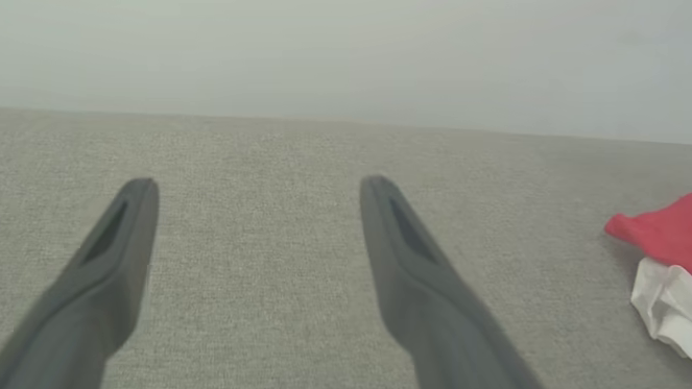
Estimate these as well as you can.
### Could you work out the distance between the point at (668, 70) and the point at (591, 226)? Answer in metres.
0.489

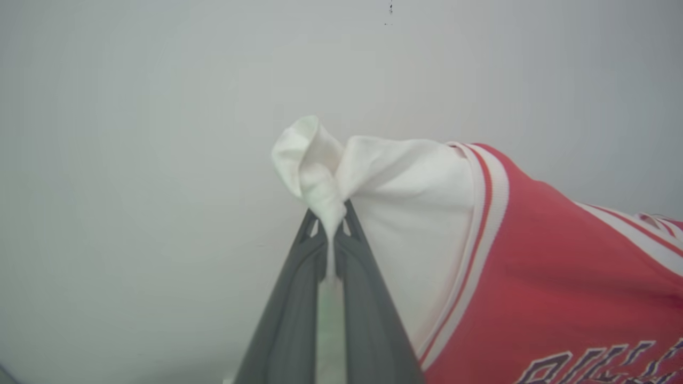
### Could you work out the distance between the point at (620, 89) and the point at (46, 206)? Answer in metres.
0.848

